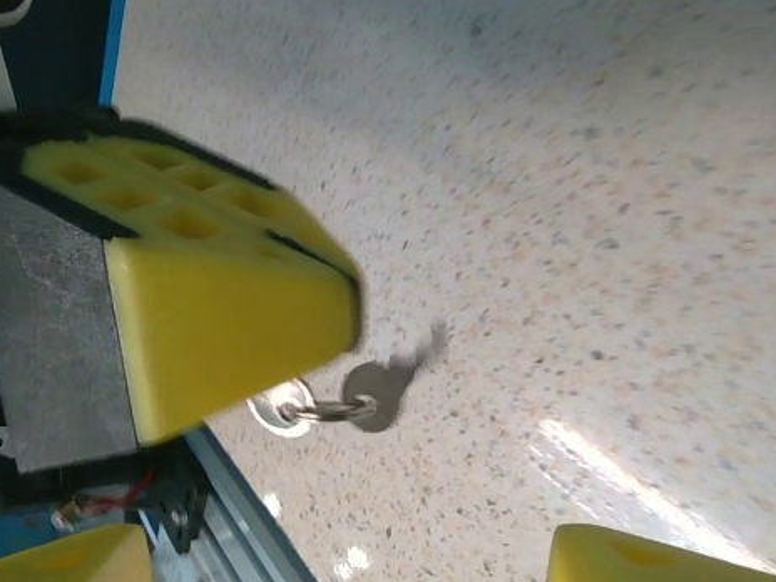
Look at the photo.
the key @ (368, 393) approach depth from the fingertips (mm) ... 196
sideways offset of the key @ (368, 393) from fingertips (mm) ... right: 12
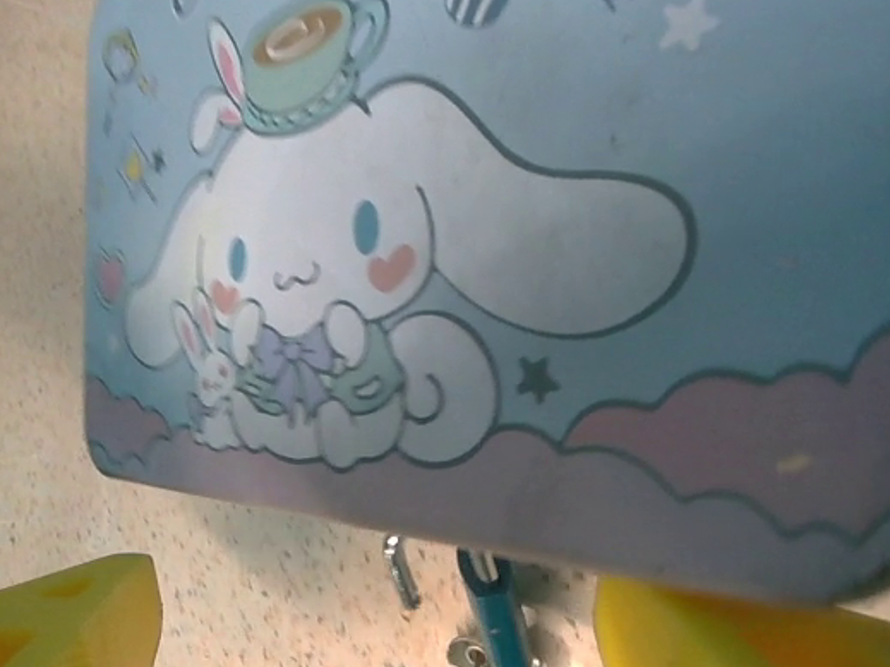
the tin box @ (501, 228) approach depth from the fingertips (mm) ... 14
sideways offset of the tin box @ (501, 228) from fingertips (mm) ... right: 16
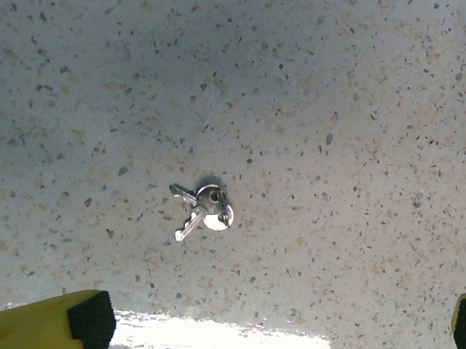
the key @ (202, 210) approach depth from the fingertips (mm) ... 63
sideways offset of the key @ (202, 210) from fingertips (mm) ... left: 35
